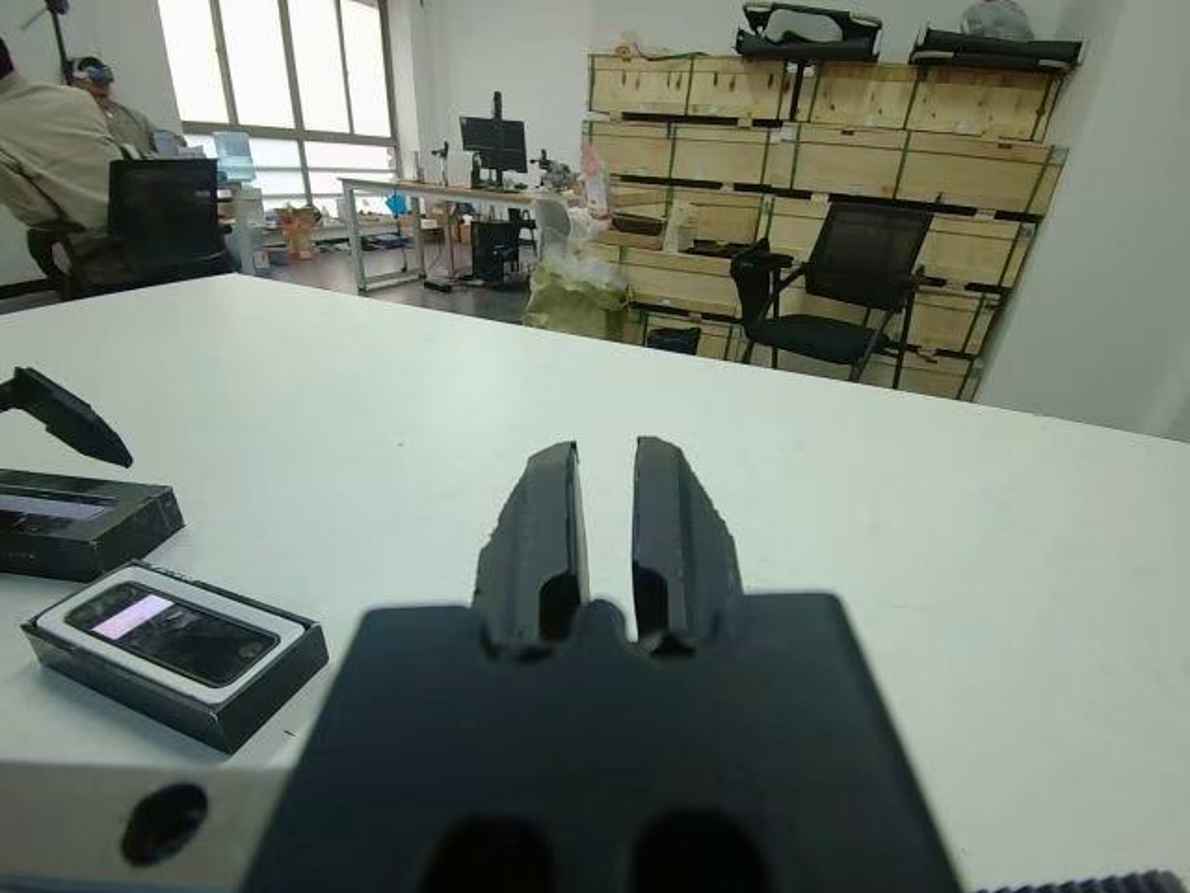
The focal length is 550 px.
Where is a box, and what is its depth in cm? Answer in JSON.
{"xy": [225, 693], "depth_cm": 19.2}
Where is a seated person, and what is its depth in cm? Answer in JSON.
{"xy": [58, 160], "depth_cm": 176.3}
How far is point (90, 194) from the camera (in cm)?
183.3
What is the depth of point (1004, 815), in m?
0.19
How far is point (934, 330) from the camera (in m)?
2.38
